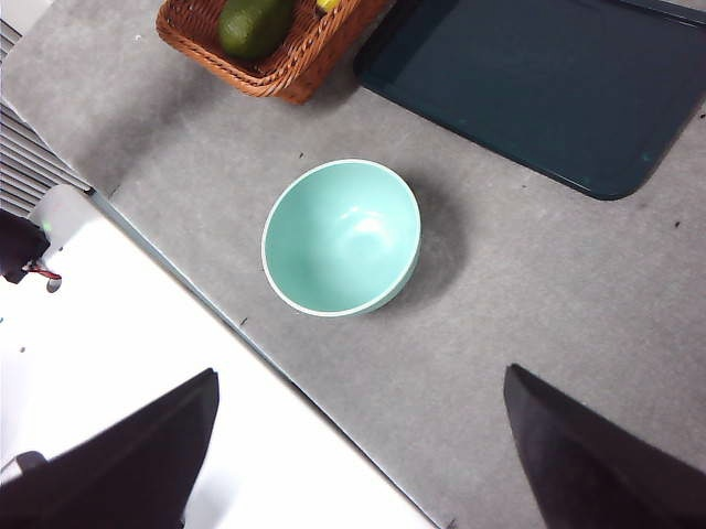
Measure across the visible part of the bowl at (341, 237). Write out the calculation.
Real span ≈ 11.7 cm
Edges: (341, 160), (341, 315)
Span in the image = 315 - 160 = 155 px
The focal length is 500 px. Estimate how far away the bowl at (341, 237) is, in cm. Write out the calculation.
Depth = focal length · real span / span in the image = 500 · 11.7 / 155 = 37.7 cm
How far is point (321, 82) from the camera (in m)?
0.467
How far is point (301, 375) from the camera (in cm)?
38.8
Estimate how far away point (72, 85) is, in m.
0.597
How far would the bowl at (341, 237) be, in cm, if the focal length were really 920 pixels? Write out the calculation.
Depth = focal length · real span / span in the image = 920 · 11.7 / 155 = 69.4 cm
